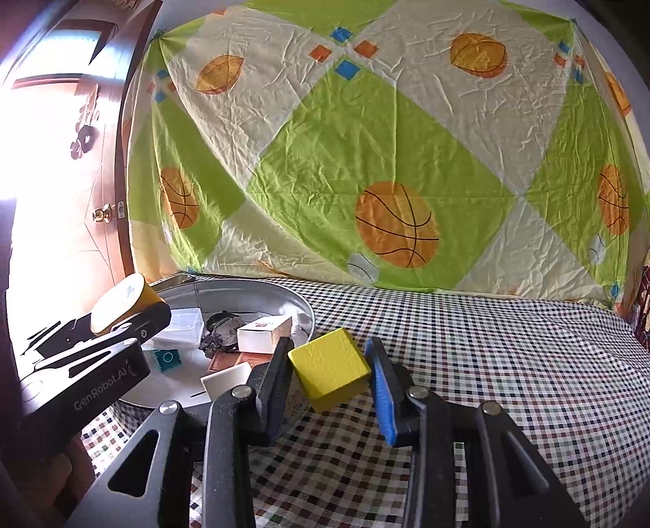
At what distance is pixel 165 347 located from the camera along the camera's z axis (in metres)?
0.22

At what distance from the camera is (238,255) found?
1.794ft

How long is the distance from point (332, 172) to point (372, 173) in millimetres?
72

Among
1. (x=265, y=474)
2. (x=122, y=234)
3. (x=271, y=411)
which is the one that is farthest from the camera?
(x=122, y=234)

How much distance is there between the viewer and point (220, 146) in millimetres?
455

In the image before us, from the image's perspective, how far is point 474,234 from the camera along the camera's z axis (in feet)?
1.29

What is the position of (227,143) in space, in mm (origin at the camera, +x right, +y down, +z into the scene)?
(-215, -293, 447)

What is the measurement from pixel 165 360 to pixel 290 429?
0.17 metres

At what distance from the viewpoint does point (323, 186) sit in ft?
1.42

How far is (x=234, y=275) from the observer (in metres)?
0.56

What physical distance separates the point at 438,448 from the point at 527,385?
0.26 m

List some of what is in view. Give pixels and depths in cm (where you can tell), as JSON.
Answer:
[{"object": "tin", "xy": [300, 300], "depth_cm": 29.0}, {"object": "yellow cube", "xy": [331, 375], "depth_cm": 9.6}, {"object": "white box", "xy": [264, 332], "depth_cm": 24.5}, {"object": "yellow toy", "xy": [121, 303], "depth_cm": 12.7}, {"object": "clear container", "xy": [183, 325]}]

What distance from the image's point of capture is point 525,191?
0.33m

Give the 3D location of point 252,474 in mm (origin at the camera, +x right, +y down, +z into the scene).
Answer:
(-56, 144, 138)

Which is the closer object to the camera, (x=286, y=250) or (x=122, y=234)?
(x=286, y=250)

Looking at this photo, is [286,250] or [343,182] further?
[286,250]

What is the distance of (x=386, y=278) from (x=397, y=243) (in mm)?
80

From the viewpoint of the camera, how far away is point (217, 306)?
1.201 feet
